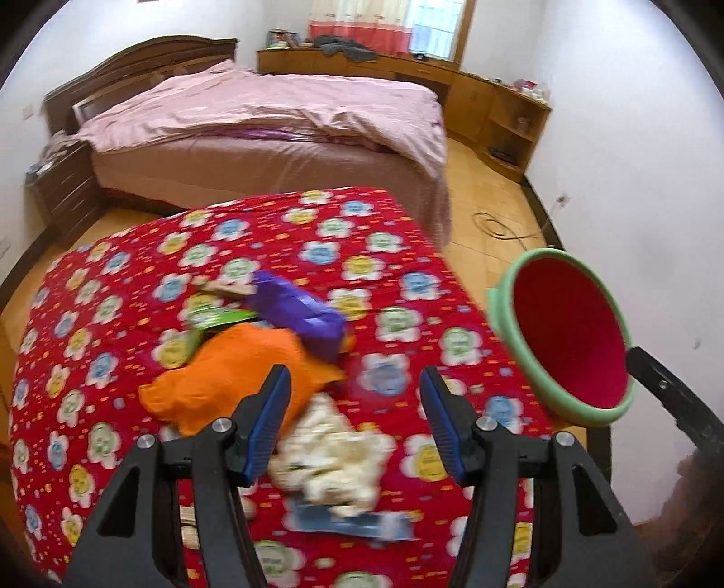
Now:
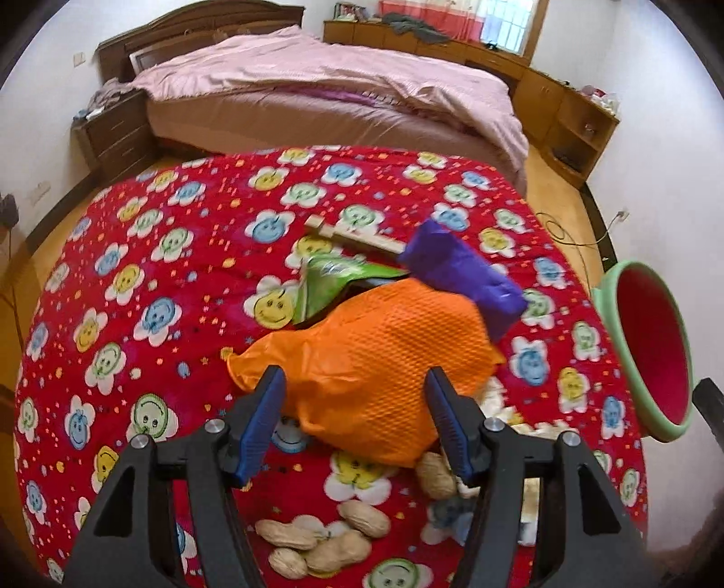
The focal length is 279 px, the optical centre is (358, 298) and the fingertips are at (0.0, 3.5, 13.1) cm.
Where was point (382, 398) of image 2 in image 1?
[223, 410]
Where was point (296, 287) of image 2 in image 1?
[186, 335]
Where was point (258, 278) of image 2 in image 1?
[162, 331]
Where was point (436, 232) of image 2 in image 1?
[263, 282]
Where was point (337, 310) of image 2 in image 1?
[199, 351]
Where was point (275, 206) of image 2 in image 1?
[177, 269]
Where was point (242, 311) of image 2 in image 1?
[151, 358]
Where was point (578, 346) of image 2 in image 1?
[450, 353]
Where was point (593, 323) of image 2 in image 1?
[471, 327]
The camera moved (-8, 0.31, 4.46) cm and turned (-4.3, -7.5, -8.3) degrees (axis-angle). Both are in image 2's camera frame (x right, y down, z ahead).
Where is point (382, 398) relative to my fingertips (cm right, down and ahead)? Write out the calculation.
In image 1: (223, 410)
Lens distortion: too large to triangulate
Depth ≈ 11.2 cm
Right of the camera ≈ 1.0 cm
Down from the camera ≈ 4.2 cm
Offset = (right, down, depth) − fingertips = (1.0, 4.2, 11.2) − (0.0, 3.5, 13.1) = (1.0, 0.7, -1.9) cm
Between the fingers? yes
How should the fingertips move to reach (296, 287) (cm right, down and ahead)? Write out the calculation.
In image 1: (186, 335)
Lens distortion: too large to triangulate
Depth ≈ 17.7 cm
Right of the camera = (x − centre x) × depth ÷ focal length = (296 − 358) × 17.7 ÷ 279 = -3.9 cm
Down from the camera = (y − centre y) × depth ÷ focal length = (287 − 298) × 17.7 ÷ 279 = -0.7 cm
Offset = (right, down, depth) − fingertips = (-3.9, -0.7, 17.7) − (0.0, 3.5, 13.1) = (-3.9, -4.2, 4.6) cm
Between the fingers? no
